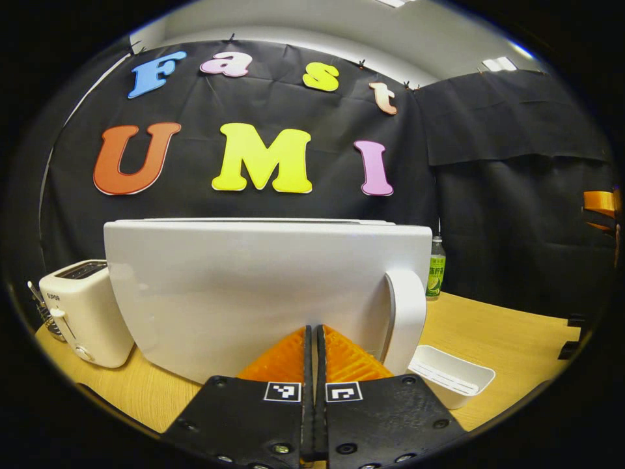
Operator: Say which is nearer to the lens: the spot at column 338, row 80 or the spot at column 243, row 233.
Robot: the spot at column 243, row 233
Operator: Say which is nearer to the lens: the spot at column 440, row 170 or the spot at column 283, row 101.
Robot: the spot at column 283, row 101
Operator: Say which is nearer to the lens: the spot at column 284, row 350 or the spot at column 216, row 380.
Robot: the spot at column 216, row 380
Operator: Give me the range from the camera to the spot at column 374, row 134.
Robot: roughly 0.787 m
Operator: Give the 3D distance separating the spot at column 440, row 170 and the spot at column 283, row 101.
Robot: roughly 0.829 m
